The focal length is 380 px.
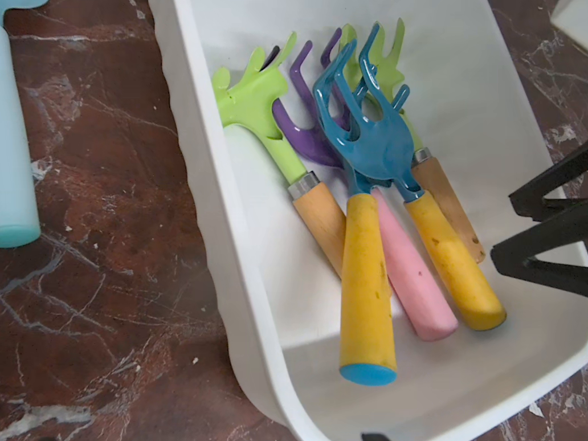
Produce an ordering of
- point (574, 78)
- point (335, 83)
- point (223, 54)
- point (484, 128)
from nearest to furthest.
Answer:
point (223, 54) < point (335, 83) < point (484, 128) < point (574, 78)

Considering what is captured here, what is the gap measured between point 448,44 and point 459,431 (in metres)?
0.27

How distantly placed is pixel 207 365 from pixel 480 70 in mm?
279

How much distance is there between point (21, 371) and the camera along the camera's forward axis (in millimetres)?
146

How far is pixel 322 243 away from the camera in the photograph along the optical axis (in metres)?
0.25

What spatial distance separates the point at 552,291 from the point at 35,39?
0.35 meters

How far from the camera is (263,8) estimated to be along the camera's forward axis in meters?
0.29

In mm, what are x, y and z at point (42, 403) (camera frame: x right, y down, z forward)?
(-111, 76, 147)

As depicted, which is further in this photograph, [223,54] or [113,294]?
[223,54]

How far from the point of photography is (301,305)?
0.24 m

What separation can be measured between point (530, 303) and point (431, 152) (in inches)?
4.93

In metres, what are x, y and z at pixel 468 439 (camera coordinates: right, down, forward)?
(0.073, 0.090, 0.183)

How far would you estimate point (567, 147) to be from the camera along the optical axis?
511 millimetres

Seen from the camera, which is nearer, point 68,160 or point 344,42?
point 68,160

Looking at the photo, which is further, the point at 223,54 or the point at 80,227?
the point at 223,54

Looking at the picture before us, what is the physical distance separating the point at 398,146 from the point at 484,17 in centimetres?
11.1

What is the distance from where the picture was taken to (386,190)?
298 mm

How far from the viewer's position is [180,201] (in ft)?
0.70

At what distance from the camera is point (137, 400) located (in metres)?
0.17

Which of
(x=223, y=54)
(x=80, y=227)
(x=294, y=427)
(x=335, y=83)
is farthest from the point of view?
(x=335, y=83)

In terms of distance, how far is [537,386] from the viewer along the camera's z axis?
0.727 ft

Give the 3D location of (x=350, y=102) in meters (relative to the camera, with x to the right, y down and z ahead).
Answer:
(0.035, -0.075, 0.282)

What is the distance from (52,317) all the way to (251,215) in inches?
4.87
